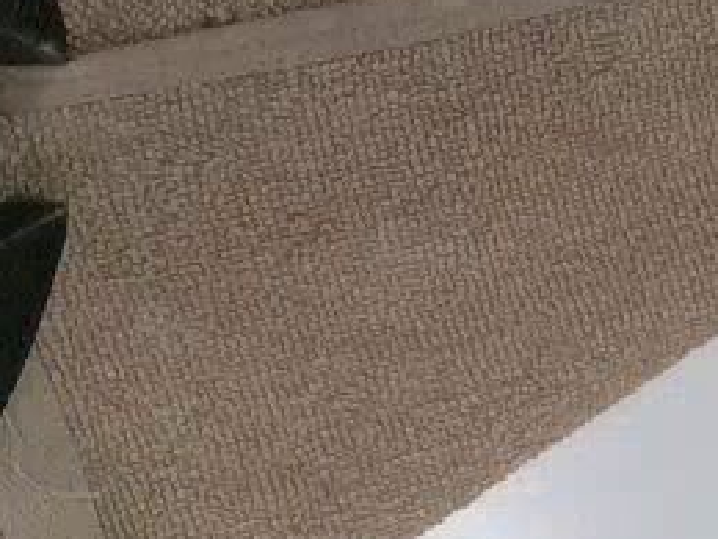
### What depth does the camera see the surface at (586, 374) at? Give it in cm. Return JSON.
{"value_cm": 24}

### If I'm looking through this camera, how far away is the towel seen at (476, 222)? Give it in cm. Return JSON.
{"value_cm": 22}

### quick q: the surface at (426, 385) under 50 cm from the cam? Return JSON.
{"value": true}

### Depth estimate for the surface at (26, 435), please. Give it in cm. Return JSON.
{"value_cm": 22}

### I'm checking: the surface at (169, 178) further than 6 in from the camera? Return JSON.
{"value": true}

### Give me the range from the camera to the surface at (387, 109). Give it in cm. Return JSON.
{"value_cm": 21}

